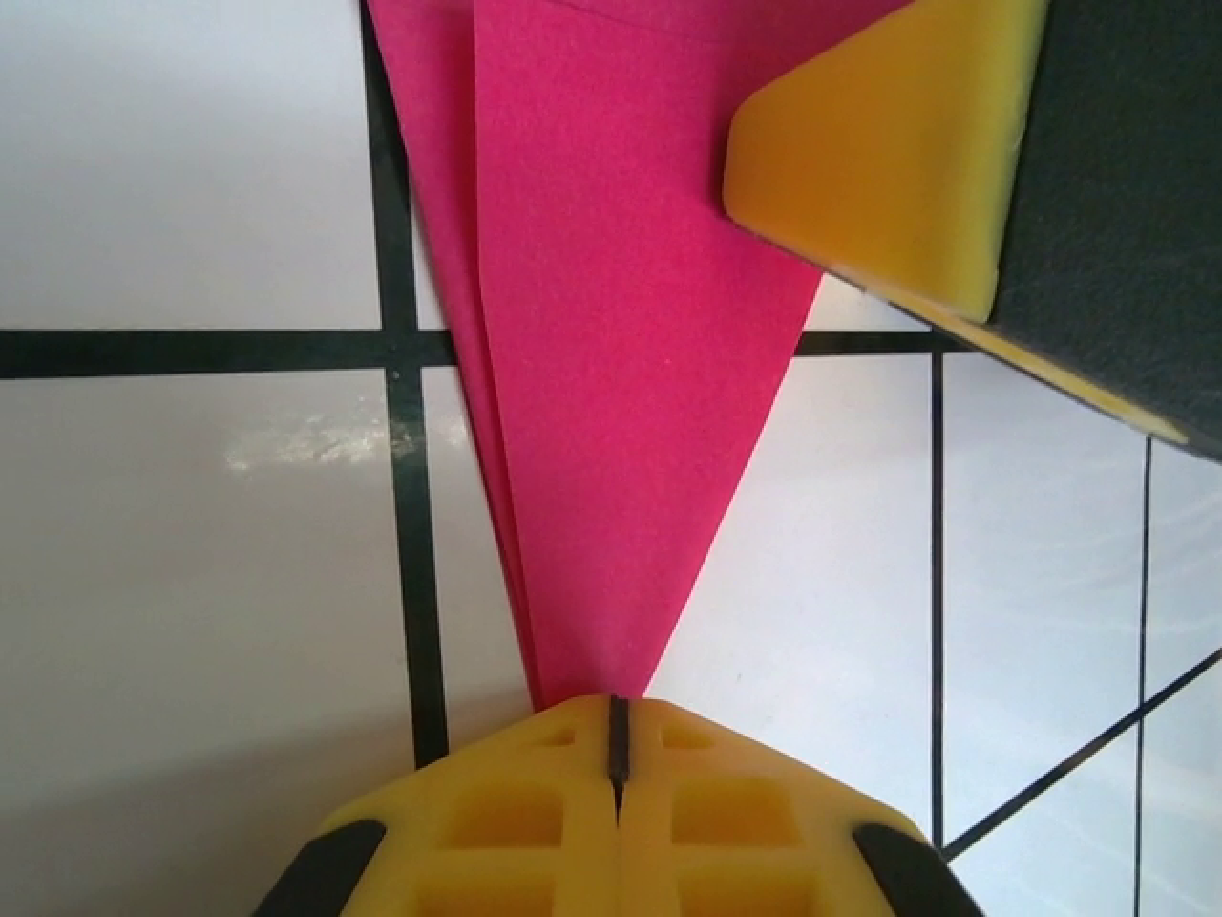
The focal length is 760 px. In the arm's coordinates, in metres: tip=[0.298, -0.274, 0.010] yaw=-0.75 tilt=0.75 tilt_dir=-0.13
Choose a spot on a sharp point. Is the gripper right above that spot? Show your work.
Sharp point: at (611, 383)
Going straight down, the gripper lands at: (602, 729)
Gap right in the picture ≈ 0.000 m
Gap up in the picture ≈ 0.044 m
Picture right, in the arm's axes = (cos(yaw), sin(yaw)) = (cos(-0.75), sin(-0.75)) = (0.732, -0.682)
Picture up, in the arm's axes = (-sin(yaw), cos(yaw)) = (0.682, 0.732)
Move = gap right × picture right + gap up × picture up = 0.000 × (0.732, -0.682) + 0.044 × (0.682, 0.732) = (0.030, 0.032) m
New position = tip + move = (0.298, -0.274) + (0.030, 0.032) = (0.328, -0.242) m
Length of the move = √(0.030² + 0.032²) = 0.044 m
Lined up (within 0.02 m)? 0.044 ≥ 0.02, so no
